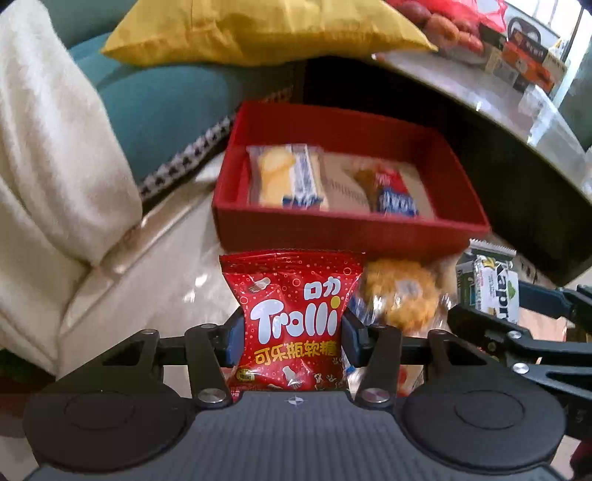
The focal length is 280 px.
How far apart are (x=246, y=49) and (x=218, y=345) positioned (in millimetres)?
310

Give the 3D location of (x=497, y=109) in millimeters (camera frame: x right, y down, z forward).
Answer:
(294, -203, 281)

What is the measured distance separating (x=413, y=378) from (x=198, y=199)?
1.009ft

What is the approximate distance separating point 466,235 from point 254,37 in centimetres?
31.5

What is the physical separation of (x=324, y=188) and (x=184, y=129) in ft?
0.580

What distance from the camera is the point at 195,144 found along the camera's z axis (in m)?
0.278

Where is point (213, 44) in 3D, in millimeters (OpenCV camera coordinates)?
(-91, -228, 237)

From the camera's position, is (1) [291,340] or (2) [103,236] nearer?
(1) [291,340]

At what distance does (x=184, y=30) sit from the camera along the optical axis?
21.3 cm

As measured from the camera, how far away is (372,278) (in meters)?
0.259

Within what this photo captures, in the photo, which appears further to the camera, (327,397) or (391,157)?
(391,157)

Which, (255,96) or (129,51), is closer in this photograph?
(129,51)

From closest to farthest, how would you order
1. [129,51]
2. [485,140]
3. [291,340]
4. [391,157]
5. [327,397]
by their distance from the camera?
[327,397]
[291,340]
[129,51]
[485,140]
[391,157]

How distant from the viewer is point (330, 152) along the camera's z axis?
0.379 metres

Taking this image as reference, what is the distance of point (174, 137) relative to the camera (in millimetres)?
254

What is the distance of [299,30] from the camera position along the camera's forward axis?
0.774 ft

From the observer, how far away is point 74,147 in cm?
17.1

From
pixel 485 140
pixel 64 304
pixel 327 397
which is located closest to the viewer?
pixel 327 397

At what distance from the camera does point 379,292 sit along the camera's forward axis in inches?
9.79

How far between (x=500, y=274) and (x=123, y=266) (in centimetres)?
34.2

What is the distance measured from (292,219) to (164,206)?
163 mm

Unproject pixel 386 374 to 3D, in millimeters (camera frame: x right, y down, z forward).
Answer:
(25, 34, 66)

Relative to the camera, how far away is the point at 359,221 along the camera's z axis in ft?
0.763
